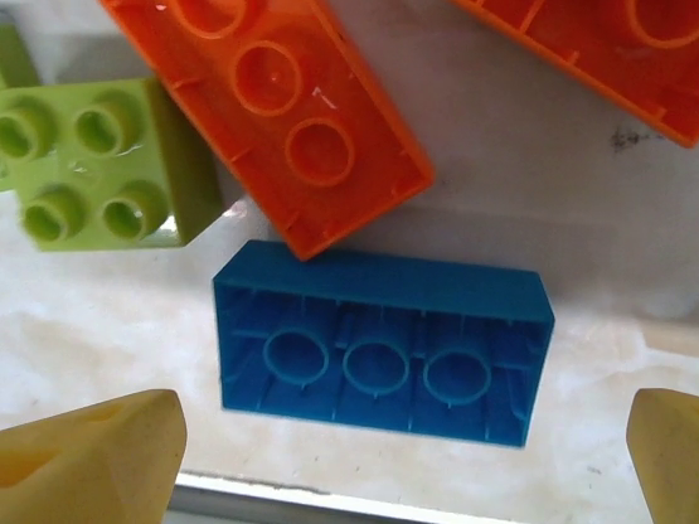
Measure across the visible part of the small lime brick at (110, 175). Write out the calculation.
True size ~ 3.1 cm
Edges: (104, 84), (116, 248)
Size in the image = sqrt((116 - 104)**2 + (248 - 84)**2) = 164 px
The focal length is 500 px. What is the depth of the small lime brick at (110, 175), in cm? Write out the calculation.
Distance from the camera = focal length * true size / size in the image = 500 * 3.1 / 164 = 9.5 cm
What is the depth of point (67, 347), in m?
0.132
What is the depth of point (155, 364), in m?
0.131
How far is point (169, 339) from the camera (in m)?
0.128
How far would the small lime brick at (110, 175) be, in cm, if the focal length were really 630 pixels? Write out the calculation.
Distance from the camera = focal length * true size / size in the image = 630 * 3.1 / 164 = 11.9 cm
